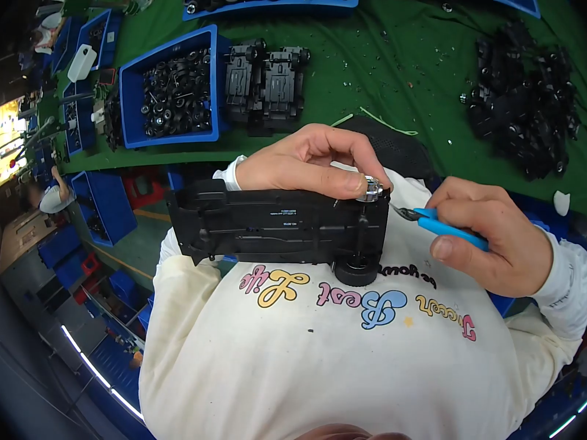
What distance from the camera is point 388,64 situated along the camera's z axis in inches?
16.72

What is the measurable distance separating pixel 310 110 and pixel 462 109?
16.27 inches

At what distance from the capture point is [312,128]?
0.606 feet

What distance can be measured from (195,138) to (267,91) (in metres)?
0.240

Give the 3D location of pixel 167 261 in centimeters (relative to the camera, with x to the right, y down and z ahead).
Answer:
(-17.0, 5.7, 27.0)

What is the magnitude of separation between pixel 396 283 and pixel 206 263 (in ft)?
0.814

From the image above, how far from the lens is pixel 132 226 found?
1547 millimetres

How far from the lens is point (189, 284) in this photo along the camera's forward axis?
0.838 ft

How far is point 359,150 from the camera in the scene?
17.0cm

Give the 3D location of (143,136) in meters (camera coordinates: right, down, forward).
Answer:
(-0.603, -0.332, 0.717)

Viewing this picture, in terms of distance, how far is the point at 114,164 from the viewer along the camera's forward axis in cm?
92.5

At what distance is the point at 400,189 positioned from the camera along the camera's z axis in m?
0.316

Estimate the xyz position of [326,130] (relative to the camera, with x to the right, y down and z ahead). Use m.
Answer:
(0.028, -0.076, 0.181)

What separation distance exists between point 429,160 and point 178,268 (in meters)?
0.417

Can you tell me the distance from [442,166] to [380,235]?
468 millimetres

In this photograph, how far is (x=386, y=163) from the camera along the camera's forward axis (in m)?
0.341

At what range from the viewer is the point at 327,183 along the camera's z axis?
0.152m
